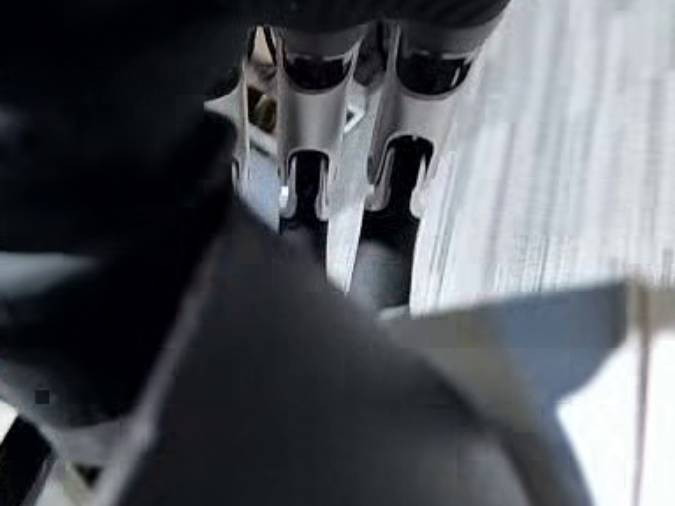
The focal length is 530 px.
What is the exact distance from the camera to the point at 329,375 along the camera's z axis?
0.080 m

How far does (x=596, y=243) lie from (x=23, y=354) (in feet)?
2.591

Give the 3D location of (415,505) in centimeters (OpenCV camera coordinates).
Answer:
(1.2, 4.0, 8.4)

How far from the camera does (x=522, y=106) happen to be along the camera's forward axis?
3.219 ft

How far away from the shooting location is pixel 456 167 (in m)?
1.075

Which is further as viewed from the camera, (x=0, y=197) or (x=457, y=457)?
(x=457, y=457)

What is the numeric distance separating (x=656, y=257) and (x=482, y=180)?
360mm

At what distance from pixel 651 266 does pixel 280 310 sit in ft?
2.363

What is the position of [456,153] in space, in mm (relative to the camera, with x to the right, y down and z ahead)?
(228, -193, 1093)

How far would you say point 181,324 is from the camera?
0.063m

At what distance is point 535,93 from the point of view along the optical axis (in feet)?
3.171

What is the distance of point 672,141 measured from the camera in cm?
72.8

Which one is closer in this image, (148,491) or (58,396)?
(148,491)

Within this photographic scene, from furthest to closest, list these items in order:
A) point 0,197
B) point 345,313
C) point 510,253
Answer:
point 510,253 → point 345,313 → point 0,197

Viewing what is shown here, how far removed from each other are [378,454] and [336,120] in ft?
0.310

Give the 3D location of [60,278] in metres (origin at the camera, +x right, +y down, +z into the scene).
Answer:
(-0.031, 0.003, 0.057)

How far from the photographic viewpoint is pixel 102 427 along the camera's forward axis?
2.96 inches

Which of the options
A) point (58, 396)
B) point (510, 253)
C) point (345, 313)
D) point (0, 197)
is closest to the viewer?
point (0, 197)

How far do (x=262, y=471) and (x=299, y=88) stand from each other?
0.099m

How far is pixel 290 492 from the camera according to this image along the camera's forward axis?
6.3 cm

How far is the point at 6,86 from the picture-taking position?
0.137 ft

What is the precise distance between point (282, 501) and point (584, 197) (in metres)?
0.827
